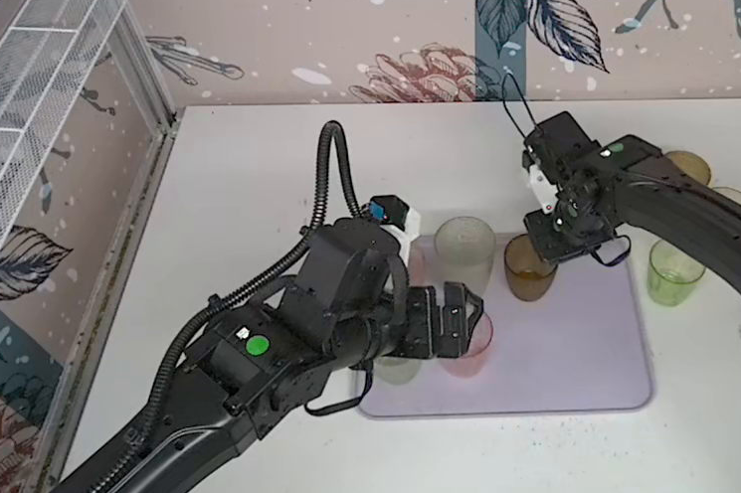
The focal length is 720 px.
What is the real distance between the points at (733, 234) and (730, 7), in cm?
65.0
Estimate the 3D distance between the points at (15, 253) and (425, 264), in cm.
50.6
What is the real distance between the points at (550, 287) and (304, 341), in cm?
49.1
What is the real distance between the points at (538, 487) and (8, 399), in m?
0.646
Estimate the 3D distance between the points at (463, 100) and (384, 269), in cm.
72.5
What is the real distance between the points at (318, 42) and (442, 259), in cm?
44.6
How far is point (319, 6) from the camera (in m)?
1.124
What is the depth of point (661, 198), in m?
0.650
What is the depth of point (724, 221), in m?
0.612
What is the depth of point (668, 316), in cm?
96.9
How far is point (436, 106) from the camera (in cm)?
126.6
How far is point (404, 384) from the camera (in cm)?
91.4
